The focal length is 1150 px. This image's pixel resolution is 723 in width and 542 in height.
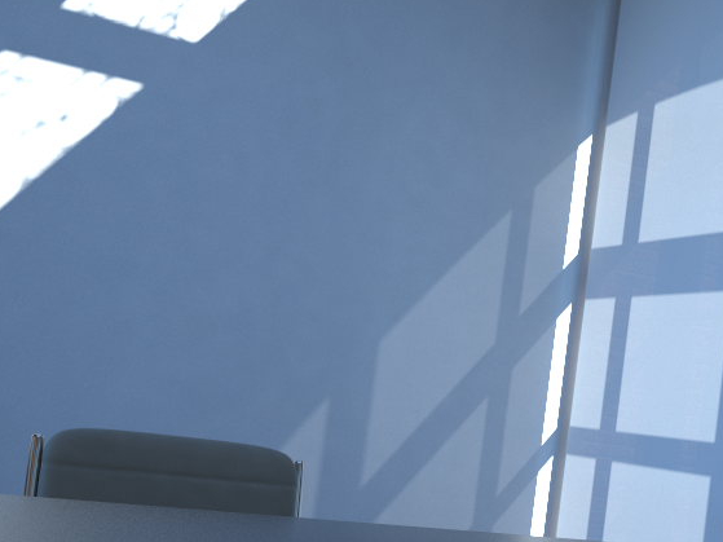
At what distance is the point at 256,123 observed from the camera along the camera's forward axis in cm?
502

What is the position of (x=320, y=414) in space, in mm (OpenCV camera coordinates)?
(-182, 634, 5055)

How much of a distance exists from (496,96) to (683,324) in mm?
1461

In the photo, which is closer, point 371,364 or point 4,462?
point 4,462

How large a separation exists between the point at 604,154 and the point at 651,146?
14.6 inches

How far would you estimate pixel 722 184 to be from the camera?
4730 mm

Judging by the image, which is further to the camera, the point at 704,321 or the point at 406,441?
the point at 406,441

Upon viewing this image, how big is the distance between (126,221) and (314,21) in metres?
1.23

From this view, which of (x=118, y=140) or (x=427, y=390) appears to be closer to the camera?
(x=118, y=140)

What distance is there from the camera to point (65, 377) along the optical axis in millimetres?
4644

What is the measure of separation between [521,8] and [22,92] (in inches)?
92.7

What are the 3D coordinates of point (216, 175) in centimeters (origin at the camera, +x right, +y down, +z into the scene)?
(-61, -40, 494)

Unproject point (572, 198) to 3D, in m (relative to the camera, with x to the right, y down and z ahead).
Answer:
(1.04, -0.36, 5.64)

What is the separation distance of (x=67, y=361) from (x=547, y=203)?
7.80ft

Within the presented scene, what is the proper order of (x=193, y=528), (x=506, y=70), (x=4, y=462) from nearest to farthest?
(x=193, y=528) < (x=4, y=462) < (x=506, y=70)

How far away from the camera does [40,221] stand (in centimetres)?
465

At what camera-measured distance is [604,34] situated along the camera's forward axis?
576 cm

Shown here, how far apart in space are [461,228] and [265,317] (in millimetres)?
1045

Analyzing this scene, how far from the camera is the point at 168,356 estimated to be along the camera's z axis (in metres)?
4.81

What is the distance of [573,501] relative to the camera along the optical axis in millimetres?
5298

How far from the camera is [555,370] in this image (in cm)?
555

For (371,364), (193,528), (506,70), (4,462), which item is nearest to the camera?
(193,528)

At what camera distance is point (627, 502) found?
4.92 meters
